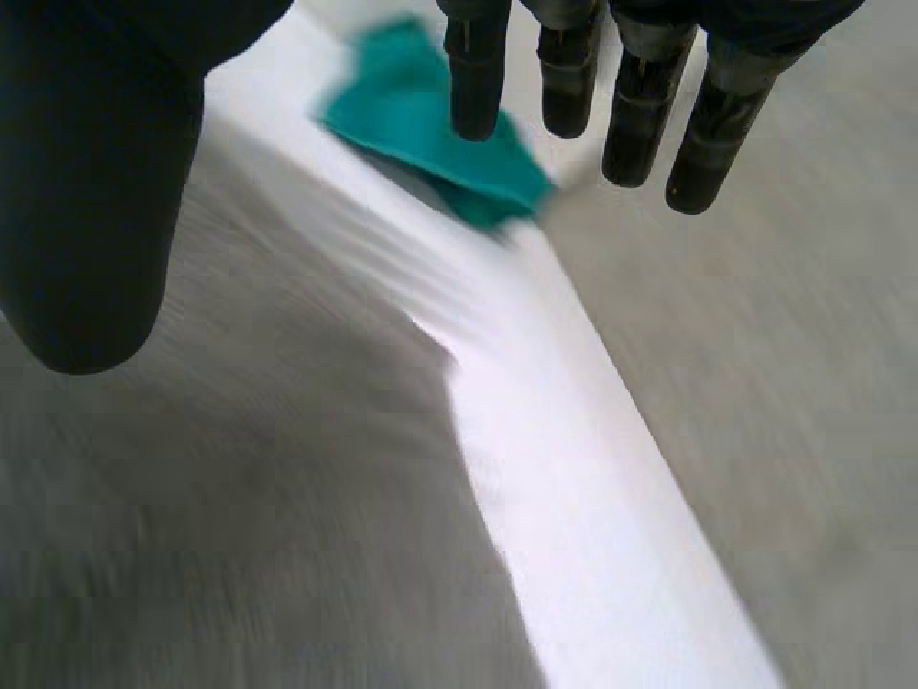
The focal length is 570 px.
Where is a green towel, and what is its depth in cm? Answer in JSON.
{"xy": [390, 111], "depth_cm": 47.3}
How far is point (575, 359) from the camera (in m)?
0.589
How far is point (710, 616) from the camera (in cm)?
44.5
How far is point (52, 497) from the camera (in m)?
0.155
